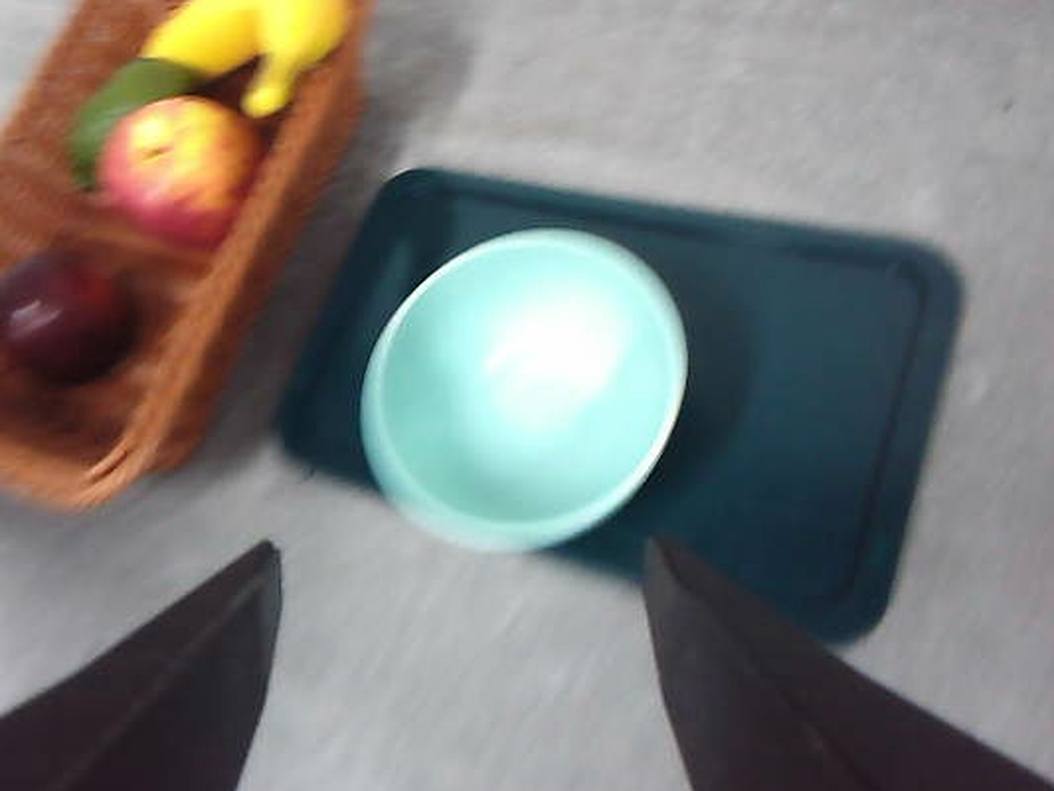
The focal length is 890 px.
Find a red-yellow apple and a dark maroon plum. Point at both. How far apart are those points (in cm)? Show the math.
Red-yellow apple: pixel (176, 167), depth ≈ 41.8 cm
Dark maroon plum: pixel (62, 319), depth ≈ 42.5 cm
Gap in the image plane ≈ 9.1 cm
Depth gap = 42.5 - 41.8 = 0.7 cm
Total distance = √(gap in the image plane² + depth gap²) = √(9.1² + 0.7²) = 9.1 cm
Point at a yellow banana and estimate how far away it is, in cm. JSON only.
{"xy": [250, 20], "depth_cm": 44.1}
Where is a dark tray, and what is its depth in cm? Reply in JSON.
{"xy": [849, 418], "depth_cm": 34.1}
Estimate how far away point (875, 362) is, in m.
0.346
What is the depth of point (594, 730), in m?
0.329
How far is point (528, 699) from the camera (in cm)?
34.1
